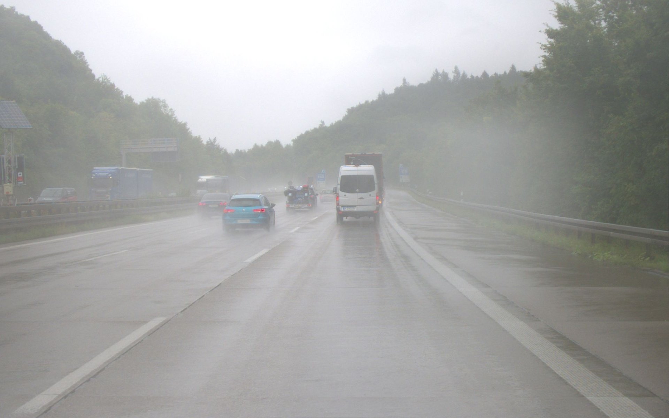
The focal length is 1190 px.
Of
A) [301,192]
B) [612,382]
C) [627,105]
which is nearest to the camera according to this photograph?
[612,382]

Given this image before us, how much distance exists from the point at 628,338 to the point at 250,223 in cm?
3114

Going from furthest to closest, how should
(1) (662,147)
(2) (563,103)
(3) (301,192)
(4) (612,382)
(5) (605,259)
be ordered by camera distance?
(3) (301,192) → (2) (563,103) → (1) (662,147) → (5) (605,259) → (4) (612,382)

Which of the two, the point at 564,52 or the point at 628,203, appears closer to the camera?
the point at 628,203

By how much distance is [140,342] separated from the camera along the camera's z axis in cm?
1139

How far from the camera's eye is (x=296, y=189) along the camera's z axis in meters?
79.8

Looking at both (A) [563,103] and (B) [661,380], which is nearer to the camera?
(B) [661,380]

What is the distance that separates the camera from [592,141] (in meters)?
50.1

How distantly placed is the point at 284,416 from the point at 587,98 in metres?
42.1

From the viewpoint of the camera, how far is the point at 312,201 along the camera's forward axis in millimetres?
79705

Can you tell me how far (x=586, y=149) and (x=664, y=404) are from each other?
143 feet

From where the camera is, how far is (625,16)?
163 ft

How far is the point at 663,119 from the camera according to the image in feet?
127

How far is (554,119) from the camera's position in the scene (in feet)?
183

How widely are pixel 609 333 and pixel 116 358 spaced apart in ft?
16.9

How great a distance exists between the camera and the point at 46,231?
40.1 m

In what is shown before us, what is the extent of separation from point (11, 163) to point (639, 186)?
75.3 feet

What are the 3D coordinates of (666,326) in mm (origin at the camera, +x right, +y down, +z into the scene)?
(3680, 1333, 13137)

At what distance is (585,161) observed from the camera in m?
54.5

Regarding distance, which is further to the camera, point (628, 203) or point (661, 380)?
point (628, 203)

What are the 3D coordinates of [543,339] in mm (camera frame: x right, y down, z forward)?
(2094, 1330, 11819)

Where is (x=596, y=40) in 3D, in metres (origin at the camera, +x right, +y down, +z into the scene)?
(10.29, -6.36, 46.49)

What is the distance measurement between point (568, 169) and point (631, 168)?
1466 cm
